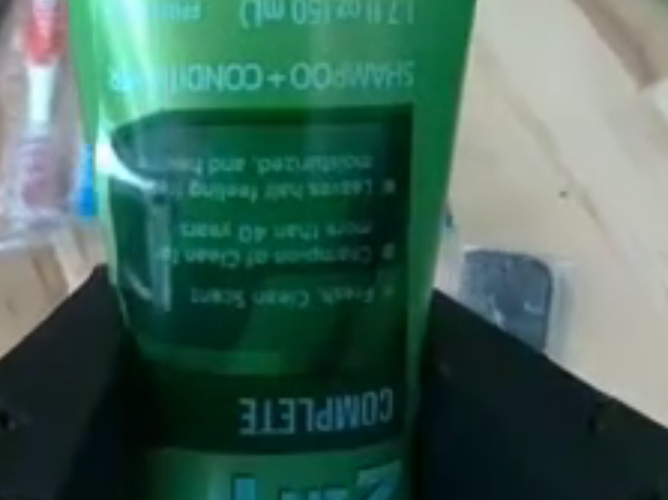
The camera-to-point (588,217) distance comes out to 13.9in.
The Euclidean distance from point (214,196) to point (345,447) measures 1.0in.
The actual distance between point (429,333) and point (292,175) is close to 0.8in.
